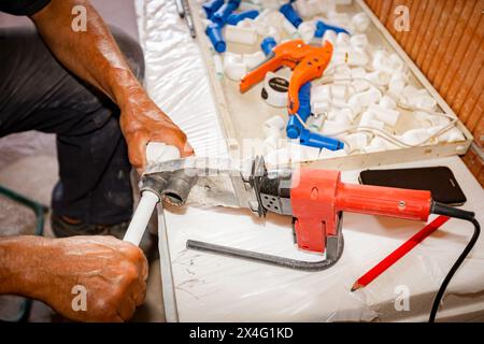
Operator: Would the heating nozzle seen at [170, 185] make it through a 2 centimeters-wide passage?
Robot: No
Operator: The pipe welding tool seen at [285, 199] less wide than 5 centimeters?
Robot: No
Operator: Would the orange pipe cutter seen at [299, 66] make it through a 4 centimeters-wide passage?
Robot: No
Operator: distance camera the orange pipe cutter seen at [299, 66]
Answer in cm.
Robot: Approximately 86.5 centimeters
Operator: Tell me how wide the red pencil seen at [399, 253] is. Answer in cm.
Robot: Approximately 0.9 centimeters
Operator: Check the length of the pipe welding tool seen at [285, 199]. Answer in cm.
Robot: Approximately 34.0 centimeters
